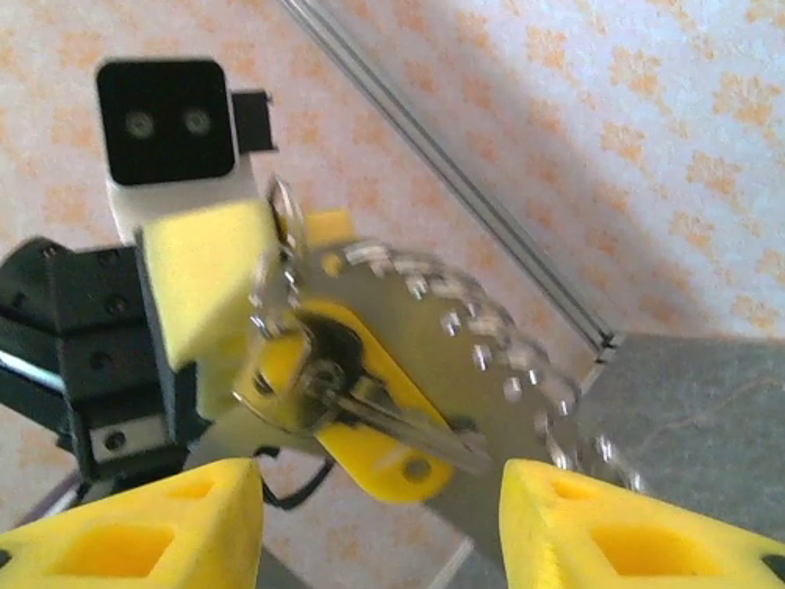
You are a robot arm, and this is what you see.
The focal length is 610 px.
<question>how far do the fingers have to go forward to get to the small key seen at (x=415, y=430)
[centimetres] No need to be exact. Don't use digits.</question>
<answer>Two centimetres.</answer>
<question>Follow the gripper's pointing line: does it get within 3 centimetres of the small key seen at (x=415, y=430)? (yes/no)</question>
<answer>Yes.</answer>
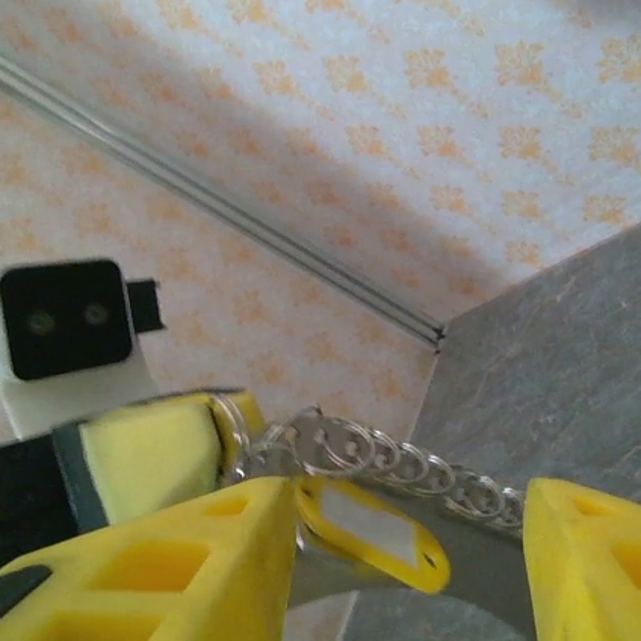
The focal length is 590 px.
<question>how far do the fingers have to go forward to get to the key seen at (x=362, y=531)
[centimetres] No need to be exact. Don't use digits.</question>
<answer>Five centimetres.</answer>
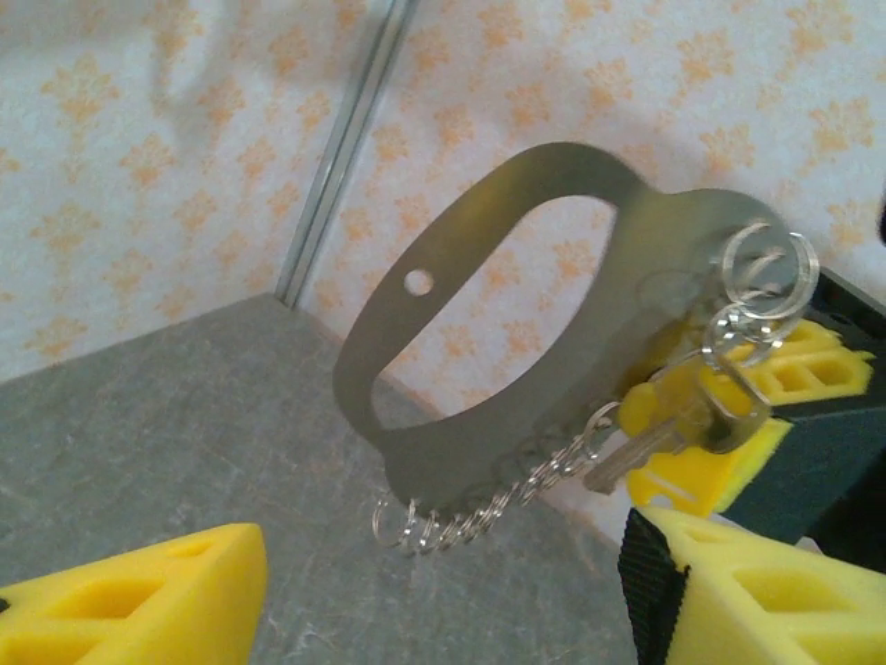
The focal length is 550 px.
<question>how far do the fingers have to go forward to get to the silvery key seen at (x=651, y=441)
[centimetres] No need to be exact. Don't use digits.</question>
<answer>Five centimetres.</answer>
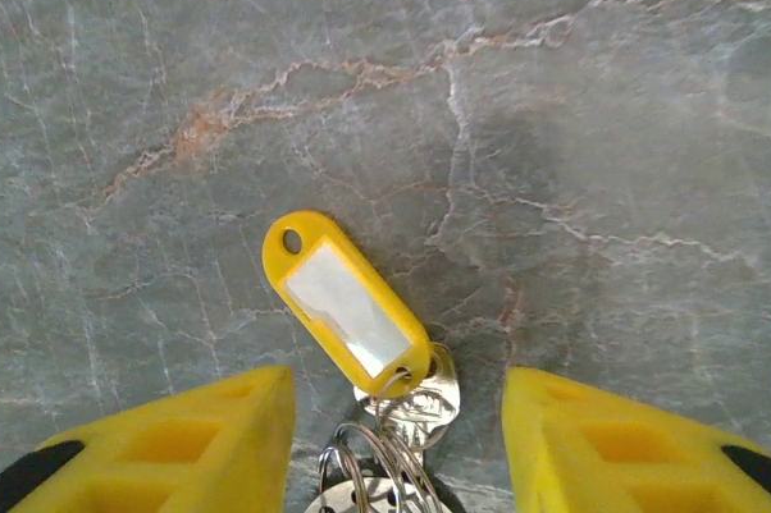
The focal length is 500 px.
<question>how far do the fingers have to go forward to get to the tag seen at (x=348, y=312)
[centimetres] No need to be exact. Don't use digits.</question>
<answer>Two centimetres.</answer>
